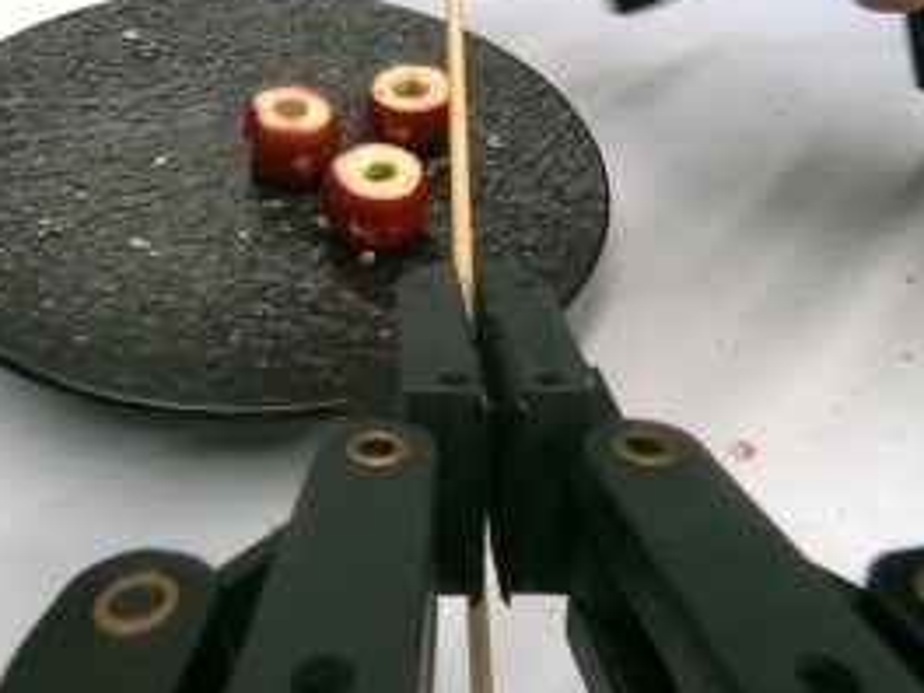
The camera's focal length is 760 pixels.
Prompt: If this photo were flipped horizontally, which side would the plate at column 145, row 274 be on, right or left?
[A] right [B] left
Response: A

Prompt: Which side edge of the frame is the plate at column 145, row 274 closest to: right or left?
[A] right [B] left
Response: B

